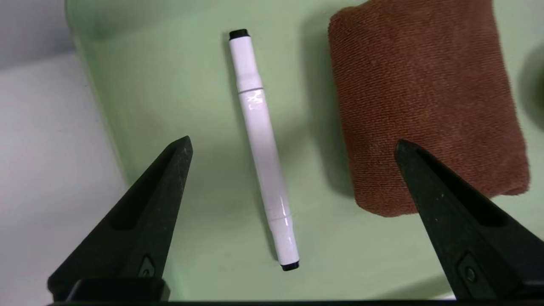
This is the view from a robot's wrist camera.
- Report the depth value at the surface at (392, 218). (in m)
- about 0.194 m
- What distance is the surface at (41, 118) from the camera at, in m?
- about 0.173 m
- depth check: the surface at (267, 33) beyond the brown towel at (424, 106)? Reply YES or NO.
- YES
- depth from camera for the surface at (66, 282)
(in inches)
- about 2.4 in
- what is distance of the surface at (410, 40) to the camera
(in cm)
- about 13.3 cm
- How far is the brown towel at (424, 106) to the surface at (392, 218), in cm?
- about 9.2 cm
